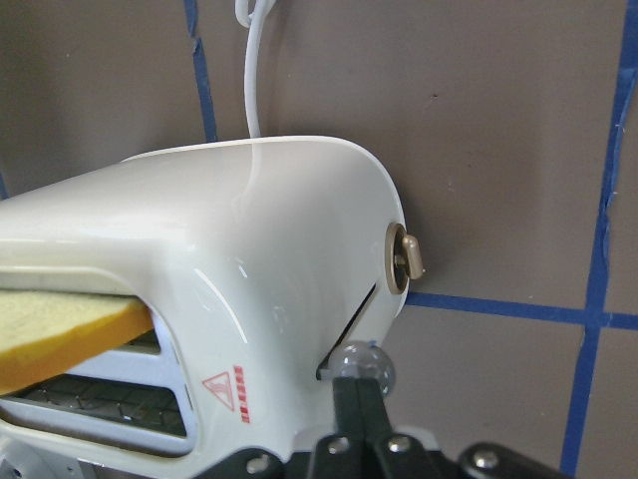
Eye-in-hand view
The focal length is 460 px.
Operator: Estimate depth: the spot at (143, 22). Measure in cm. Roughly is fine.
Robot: About 31 cm
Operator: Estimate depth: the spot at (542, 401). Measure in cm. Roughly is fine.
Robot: About 30 cm
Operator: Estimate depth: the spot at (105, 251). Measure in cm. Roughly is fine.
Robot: About 16 cm
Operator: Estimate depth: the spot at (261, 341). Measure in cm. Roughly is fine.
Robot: About 15 cm
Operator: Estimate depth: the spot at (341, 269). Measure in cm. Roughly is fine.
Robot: About 20 cm
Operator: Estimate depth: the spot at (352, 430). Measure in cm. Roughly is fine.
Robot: About 12 cm
